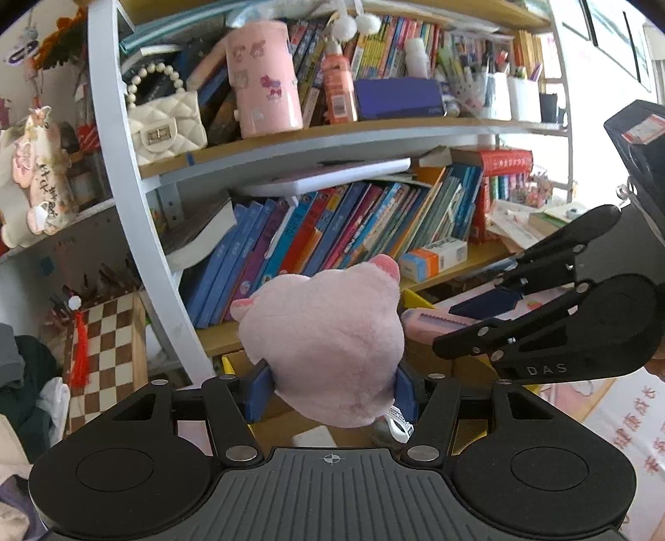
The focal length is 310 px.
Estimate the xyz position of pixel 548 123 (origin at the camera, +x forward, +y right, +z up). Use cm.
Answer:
(52.1, 50.4, 38.3)

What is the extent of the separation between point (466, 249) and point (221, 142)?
19.64 inches

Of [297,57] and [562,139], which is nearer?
[297,57]

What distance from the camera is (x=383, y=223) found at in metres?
0.57

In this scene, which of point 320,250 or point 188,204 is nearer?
point 320,250

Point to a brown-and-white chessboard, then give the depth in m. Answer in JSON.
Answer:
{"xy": [108, 354], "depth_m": 0.353}

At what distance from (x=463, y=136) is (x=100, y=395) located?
1010 millimetres

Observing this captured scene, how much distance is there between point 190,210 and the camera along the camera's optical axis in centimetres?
61.2

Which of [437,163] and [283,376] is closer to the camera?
[283,376]

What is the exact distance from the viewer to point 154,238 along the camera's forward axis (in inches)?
13.90

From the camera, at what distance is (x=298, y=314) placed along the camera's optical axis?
5.22 inches

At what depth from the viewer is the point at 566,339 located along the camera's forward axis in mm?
103

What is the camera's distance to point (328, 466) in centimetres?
5.7

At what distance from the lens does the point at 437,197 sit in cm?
58.6

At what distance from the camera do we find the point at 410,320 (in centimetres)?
21.9

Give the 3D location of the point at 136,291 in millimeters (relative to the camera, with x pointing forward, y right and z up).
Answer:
(440, -326, -7)

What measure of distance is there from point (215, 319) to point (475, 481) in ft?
1.74

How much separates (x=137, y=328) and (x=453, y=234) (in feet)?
2.09
